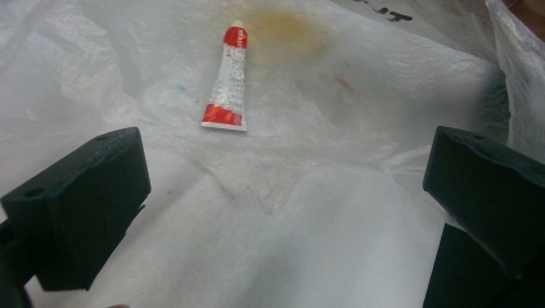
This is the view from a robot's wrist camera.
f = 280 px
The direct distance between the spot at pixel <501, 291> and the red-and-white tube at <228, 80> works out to 0.210 m.
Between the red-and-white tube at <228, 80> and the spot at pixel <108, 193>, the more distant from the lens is the red-and-white tube at <228, 80>.
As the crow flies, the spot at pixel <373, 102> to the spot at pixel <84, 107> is 0.237 m.
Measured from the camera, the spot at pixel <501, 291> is 0.060 m away.
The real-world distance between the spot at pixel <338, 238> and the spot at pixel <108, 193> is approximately 0.142 m.
